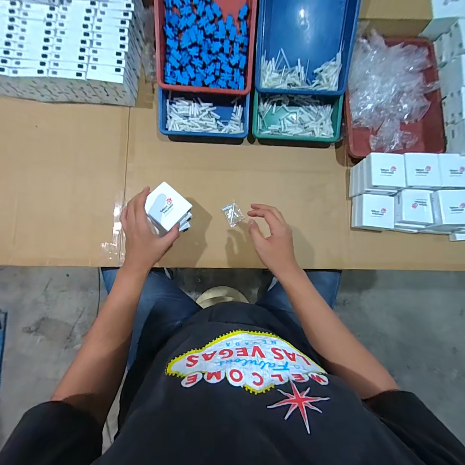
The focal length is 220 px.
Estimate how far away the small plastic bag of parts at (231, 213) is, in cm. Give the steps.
Edges: (224, 206), (236, 225)
Actual size ≈ 6.1 cm
Apparent size = √((236 − 224)² + (225 − 206)²) = 22 px
Depth = focal length × actual size / apparent size = 220 × 6.1 / 22 = 61.0 cm
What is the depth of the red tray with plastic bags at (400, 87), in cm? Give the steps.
Edges: (394, 37), (394, 152)
Actual size ≈ 32.3 cm
Apparent size = 152 − 37 = 115 px
Depth = focal length × actual size / apparent size = 220 × 32.3 / 115 = 61.8 cm
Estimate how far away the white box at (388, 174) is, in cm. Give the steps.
Edges: (366, 171), (405, 171)
Actual size ≈ 9.7 cm
Apparent size = 405 − 366 = 39 px
Depth = focal length × actual size / apparent size = 220 × 9.7 / 39 = 54.7 cm
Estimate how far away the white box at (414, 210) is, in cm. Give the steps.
Edges: (394, 208), (432, 208)
Actual size ≈ 9.7 cm
Apparent size = 432 − 394 = 38 px
Depth = focal length × actual size / apparent size = 220 × 9.7 / 38 = 56.2 cm
